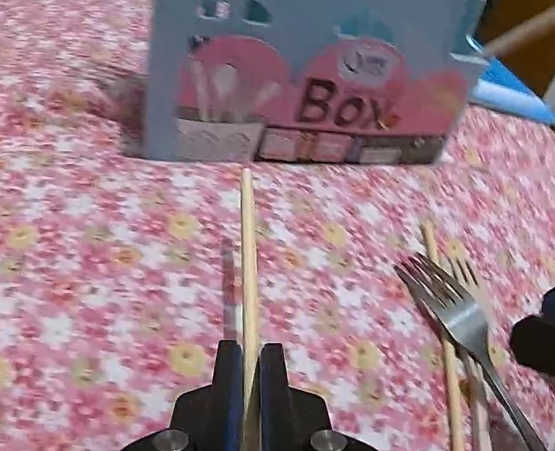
<question>What distance is the surface at 504,212 from the camera at? Report lengths in m. Return JSON.</question>
<answer>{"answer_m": 0.255}</answer>
<question>Between the surface at 400,411 and the surface at 12,87, what's closest to the camera? Return JSON.</question>
<answer>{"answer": "surface at 400,411"}</answer>
<question>From the viewpoint of this shot, is the surface at 394,390 under 0.4 m away? Return JSON.</question>
<answer>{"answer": true}</answer>
<question>Report the depth value at the surface at 343,221. Report lengths in m. Return JSON.</question>
<answer>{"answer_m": 0.214}</answer>
<question>In the actual world, the surface at 343,221 is how far from the surface at 12,87? Report lengths in m. Return JSON.</question>
<answer>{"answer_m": 0.208}</answer>
<question>The surface at 497,314 is how far from the camera? Report lengths in m. Return JSON.</question>
<answer>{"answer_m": 0.197}</answer>
<question>Please report the distance between the lens and the surface at 488,280. Report lengths in m. Return JSON.</question>
<answer>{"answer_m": 0.211}</answer>
